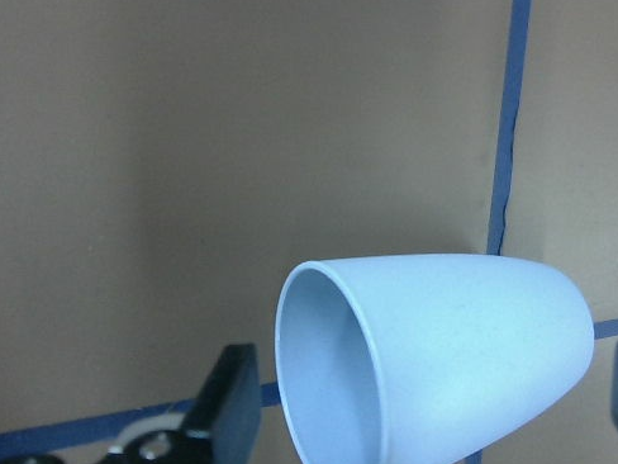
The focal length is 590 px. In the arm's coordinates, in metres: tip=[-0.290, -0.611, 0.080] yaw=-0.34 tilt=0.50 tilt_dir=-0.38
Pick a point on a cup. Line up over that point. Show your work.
Cup: at (416, 358)
Spot straight below the gripper: (410, 339)
Error right in the picture ≈ 0.000 m
Error up in the picture ≈ -0.005 m
Picture right, in the arm's axes = (cos(yaw), sin(yaw)) = (cos(-0.34), sin(-0.34)) = (0.943, -0.333)
Picture up, in the arm's axes = (-sin(yaw), cos(yaw)) = (0.333, 0.943)
Move = error right · picture right + error up · picture up = 0.000 · (0.943, -0.333) + (-0.005) · (0.333, 0.943) = (-0.002, -0.005) m
Goal = tip + move = (-0.290, -0.611) + (-0.002, -0.005) = (-0.292, -0.616) m
Length of the move = √((-0.002)² + (-0.005)²) = 0.005 m
Lined up already (within 0.02 m)? 0.005 < 0.02, so yes
